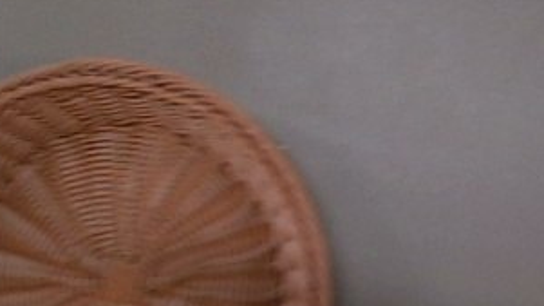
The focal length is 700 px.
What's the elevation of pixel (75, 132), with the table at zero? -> 17 millimetres
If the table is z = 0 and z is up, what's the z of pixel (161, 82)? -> 62 millimetres
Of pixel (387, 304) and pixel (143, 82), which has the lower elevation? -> pixel (387, 304)
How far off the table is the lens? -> 495 millimetres
